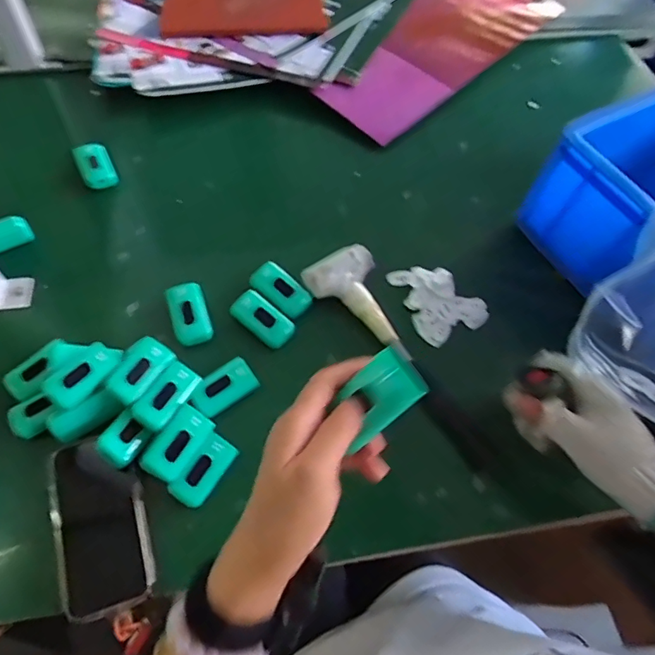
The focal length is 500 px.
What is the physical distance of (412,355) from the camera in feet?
1.77

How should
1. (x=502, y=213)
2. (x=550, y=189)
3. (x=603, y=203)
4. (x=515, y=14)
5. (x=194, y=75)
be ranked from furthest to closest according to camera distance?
(x=515, y=14), (x=194, y=75), (x=502, y=213), (x=550, y=189), (x=603, y=203)

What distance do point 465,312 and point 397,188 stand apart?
23.4cm

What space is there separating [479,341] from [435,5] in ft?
2.66

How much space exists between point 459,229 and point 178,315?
0.39 metres

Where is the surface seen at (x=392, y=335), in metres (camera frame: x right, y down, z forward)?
(0.069, 0.008, 0.541)

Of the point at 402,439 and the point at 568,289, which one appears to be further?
the point at 568,289

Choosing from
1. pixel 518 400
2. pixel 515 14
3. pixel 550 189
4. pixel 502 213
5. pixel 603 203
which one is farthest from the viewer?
pixel 515 14

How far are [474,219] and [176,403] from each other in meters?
0.44

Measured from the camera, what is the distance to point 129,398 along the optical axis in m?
0.46

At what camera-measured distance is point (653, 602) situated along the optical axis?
451 millimetres

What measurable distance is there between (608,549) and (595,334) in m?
0.19

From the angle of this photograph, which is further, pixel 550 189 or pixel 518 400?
pixel 550 189

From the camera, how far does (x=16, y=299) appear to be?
54.8 centimetres

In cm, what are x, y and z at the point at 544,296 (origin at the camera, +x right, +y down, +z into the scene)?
(28.1, -4.1, 66.2)

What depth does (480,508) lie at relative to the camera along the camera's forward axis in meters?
0.49

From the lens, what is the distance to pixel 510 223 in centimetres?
64.3

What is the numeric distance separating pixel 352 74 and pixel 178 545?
0.68m

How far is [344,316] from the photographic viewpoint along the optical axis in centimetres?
55.6

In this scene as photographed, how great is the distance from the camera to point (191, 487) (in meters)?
0.46

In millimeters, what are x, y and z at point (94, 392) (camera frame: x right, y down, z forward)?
(-222, 62, 464)

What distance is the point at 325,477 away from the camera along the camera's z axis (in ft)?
0.93

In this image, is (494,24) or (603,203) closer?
(603,203)
